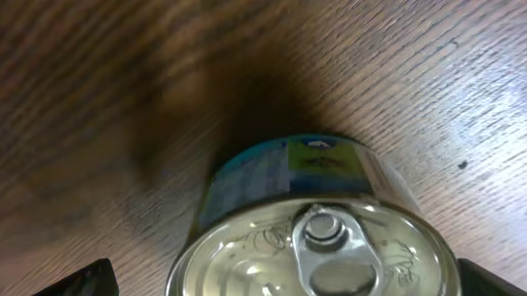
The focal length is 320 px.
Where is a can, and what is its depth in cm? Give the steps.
Location: (315, 259)
Endpoints: (194, 236), (439, 236)
Apparent size = 439 - 194 = 245 px
Real size ~ 5.5 cm
Distance from the camera = focal length * real size / apparent size = 320 * 5.5 / 245 = 7.2 cm
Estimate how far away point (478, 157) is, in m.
0.102
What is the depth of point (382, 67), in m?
0.088
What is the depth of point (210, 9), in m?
0.080
